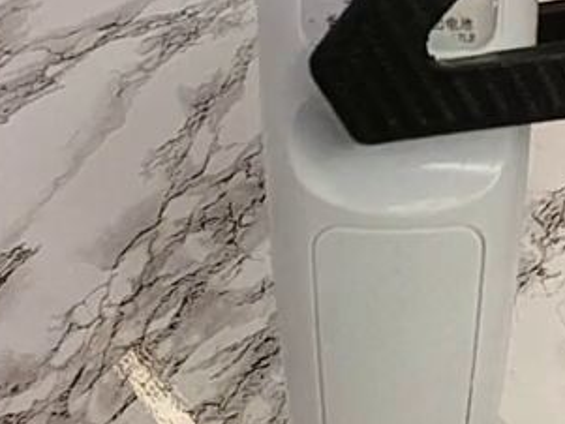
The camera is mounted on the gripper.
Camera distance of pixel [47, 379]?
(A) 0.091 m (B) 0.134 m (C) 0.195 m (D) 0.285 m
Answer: D
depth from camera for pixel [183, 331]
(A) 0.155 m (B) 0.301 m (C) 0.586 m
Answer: B
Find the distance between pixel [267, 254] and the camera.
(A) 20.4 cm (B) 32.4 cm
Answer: B
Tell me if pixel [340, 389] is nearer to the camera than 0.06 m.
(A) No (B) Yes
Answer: A
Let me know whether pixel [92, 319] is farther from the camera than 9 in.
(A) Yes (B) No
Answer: A
